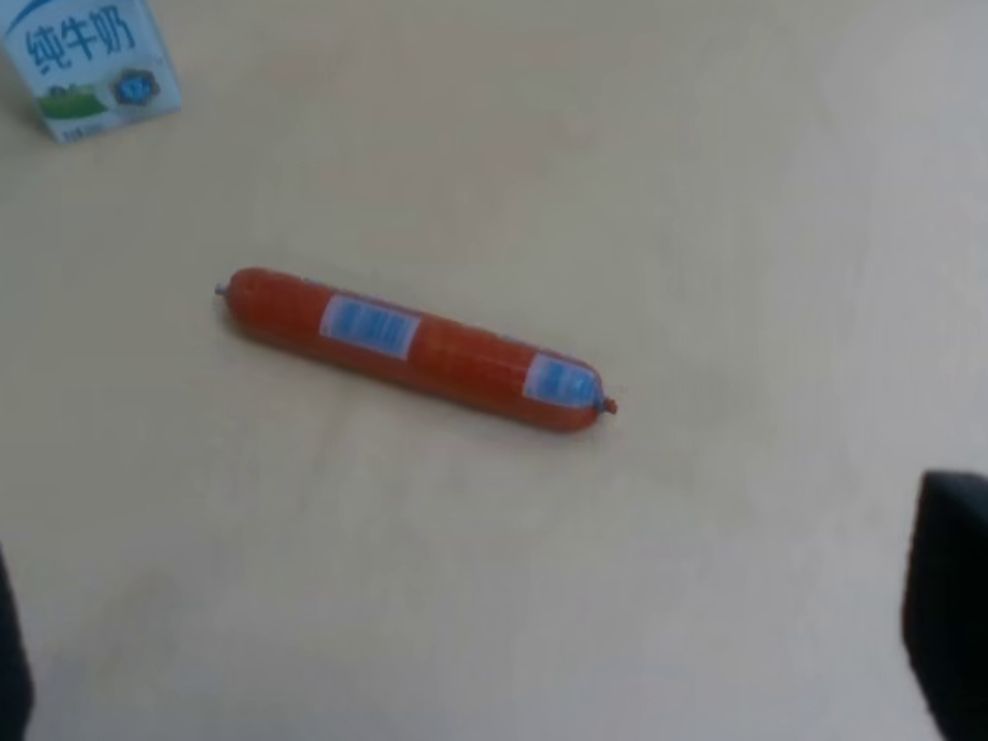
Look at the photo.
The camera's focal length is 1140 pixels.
What gripper opening do I need for the sausage located at x=430, y=353? In mm, please. Number only.
28

Give an estimate of the overall length of the sausage located at x=430, y=353. In mm, please. Number only.
170

What's the distance to the sausage located at x=430, y=353 from the camera position? In mm, please. Number only.
428

